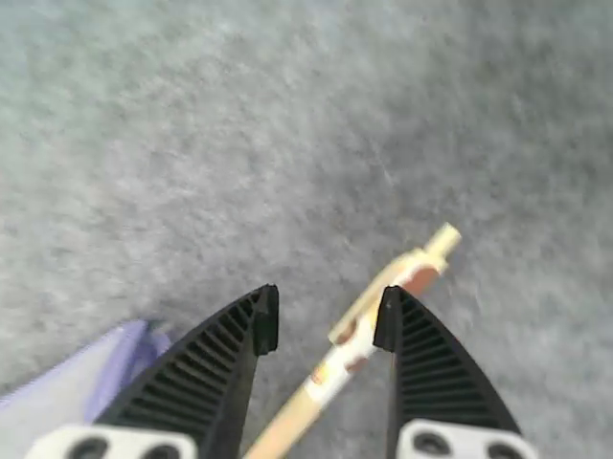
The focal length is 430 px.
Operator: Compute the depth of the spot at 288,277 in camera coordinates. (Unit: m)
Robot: About 0.162 metres.
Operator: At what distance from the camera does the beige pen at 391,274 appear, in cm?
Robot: 14.7 centimetres.
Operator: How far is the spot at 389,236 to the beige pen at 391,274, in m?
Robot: The distance is about 0.014 metres.
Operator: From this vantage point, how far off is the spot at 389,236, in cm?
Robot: It's 15.2 centimetres away.
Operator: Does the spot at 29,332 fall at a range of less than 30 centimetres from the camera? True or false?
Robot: true
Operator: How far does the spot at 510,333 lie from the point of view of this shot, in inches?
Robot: Somewhere near 5.6 inches.
